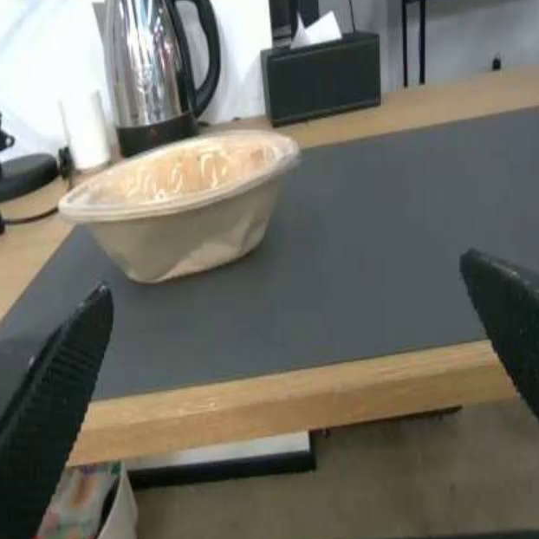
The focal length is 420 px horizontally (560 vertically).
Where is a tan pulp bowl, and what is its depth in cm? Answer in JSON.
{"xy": [185, 208], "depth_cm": 30.2}
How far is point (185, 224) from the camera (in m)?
0.321
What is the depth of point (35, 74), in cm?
84.5
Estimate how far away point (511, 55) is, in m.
2.670
